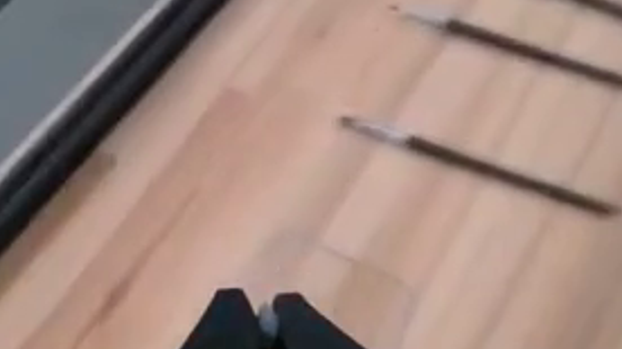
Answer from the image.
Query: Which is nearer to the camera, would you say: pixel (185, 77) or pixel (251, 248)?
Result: pixel (251, 248)
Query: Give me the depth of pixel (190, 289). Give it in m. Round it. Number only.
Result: 0.35
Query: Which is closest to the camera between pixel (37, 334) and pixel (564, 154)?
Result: pixel (37, 334)
